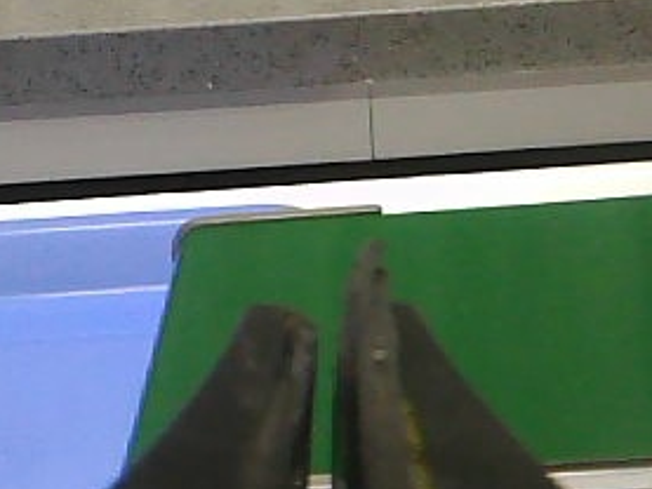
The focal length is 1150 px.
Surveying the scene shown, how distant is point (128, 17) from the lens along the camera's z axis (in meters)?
0.605

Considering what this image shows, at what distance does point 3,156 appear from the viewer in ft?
2.041

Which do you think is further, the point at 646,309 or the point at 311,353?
the point at 646,309

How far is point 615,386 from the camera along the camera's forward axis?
334 mm

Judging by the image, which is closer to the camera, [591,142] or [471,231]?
[471,231]

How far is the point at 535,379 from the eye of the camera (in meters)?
0.340

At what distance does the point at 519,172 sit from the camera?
2.043ft

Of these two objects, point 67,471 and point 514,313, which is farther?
point 67,471

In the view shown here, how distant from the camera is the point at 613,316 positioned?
36.5 centimetres

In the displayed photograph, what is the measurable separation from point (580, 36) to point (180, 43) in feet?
0.682

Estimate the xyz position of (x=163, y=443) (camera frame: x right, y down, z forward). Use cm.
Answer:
(-1.2, 1.5, 9.0)

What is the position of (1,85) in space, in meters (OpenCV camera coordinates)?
(-0.170, -0.083, 0.602)

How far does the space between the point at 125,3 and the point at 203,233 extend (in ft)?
0.798

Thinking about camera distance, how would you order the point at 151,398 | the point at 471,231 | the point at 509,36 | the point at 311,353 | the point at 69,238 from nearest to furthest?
the point at 311,353
the point at 151,398
the point at 471,231
the point at 69,238
the point at 509,36

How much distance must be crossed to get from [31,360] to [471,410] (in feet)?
1.371

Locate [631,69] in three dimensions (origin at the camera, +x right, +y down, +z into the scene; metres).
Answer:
(0.161, -0.092, 0.599)

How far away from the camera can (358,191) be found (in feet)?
2.023

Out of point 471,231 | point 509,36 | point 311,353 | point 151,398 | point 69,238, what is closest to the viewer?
point 311,353

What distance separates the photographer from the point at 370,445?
0.094 m

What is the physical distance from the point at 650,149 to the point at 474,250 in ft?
0.826

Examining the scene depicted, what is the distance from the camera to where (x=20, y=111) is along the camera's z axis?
60.9 centimetres

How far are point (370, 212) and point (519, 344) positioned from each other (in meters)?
0.101
